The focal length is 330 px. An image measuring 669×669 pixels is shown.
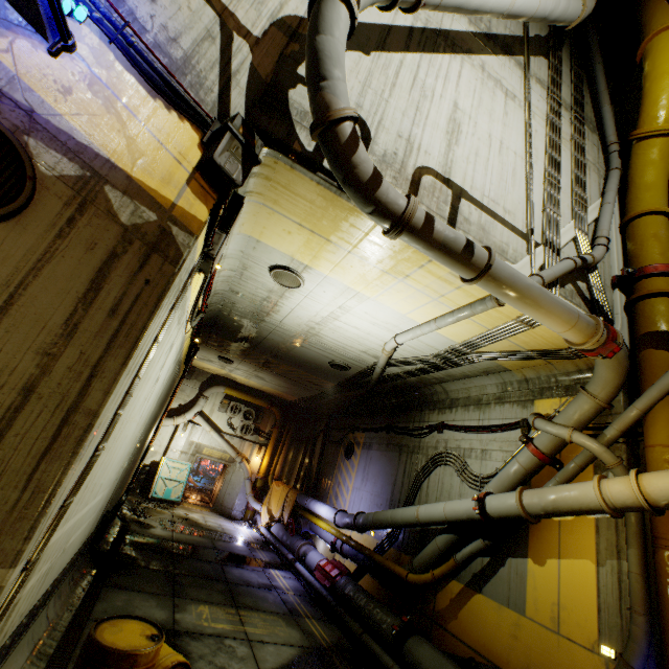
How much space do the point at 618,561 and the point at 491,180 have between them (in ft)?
23.6

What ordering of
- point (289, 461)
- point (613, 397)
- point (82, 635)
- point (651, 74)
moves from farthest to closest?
point (289, 461) > point (651, 74) > point (613, 397) > point (82, 635)

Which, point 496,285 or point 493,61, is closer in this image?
point 496,285

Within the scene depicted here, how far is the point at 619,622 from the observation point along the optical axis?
5438 millimetres

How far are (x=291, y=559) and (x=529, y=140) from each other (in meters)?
15.1

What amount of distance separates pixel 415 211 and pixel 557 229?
431 centimetres

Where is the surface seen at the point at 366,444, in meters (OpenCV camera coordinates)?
(1.39, 4.79, 14.54)

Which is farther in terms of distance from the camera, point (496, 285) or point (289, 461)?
point (289, 461)

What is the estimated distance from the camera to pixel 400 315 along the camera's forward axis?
7820 millimetres

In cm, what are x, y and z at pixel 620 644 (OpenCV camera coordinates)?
(455, 493, 532)

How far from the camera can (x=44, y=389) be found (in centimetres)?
271

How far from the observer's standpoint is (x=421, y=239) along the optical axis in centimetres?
465

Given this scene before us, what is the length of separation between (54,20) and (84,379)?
2.84m

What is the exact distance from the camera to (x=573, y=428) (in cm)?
648

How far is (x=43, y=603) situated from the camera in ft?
15.0

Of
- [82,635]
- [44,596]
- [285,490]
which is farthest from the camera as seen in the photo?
[285,490]

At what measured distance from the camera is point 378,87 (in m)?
5.79

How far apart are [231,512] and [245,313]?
13916mm

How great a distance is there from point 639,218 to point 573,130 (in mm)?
2848

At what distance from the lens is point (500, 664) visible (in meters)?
6.69

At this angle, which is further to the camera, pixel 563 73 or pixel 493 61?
pixel 563 73

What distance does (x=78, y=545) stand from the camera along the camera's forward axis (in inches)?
231

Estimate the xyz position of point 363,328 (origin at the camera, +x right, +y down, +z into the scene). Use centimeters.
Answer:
(78, -16, 903)
